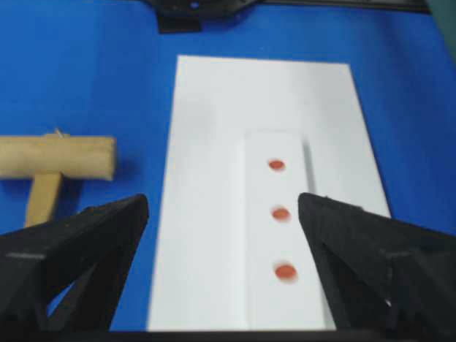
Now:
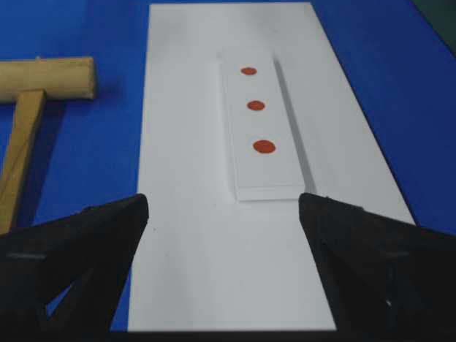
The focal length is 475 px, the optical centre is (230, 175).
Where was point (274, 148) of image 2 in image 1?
[295, 275]
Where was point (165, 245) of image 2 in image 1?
out of view
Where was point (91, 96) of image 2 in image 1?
[109, 178]
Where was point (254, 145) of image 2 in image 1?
[274, 266]
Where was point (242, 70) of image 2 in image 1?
[269, 163]
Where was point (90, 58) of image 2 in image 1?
[112, 140]
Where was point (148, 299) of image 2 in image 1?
out of view
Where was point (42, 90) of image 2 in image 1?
[59, 173]
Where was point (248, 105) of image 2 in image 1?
[272, 212]
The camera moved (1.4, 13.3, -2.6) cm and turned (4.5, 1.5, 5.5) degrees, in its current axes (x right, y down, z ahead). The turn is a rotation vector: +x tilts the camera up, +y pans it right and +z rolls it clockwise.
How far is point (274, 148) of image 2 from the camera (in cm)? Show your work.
Same point in image 1: (295, 275)
Lens distortion: small
Corrected for the turn = (295, 275) rotated by (-4.5, -1.5, -5.5) degrees = (295, 308)
Parallax in y = 308 - 148 = 160 px
Pixels from centre = 308 - 175 = 133 px
Depth = (focal length * move down - pixels from centre * move ahead) / parallax = (475 * 13.3 - 133 * (-2.6)) / 160 = (6317.5 - (-345.8)) / 160 = 6663.3 / 160 = 41.6 cm
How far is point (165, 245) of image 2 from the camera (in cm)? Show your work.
Same point in image 1: out of view, so can't triangulate
Depth by eye ≈ 36.7 cm
